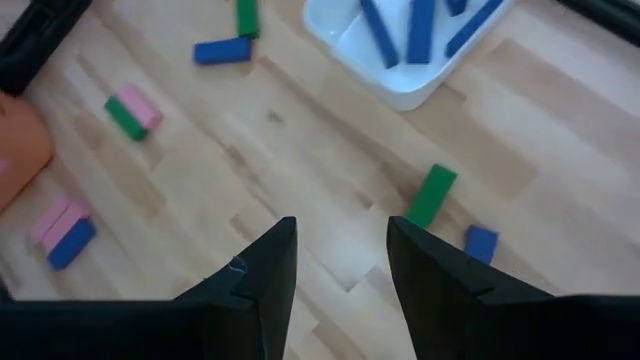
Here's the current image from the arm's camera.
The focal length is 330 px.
Is the green block @ (441, 178) within a radius of 0.5m around the gripper fingertips? Return a boolean.
Answer:
True
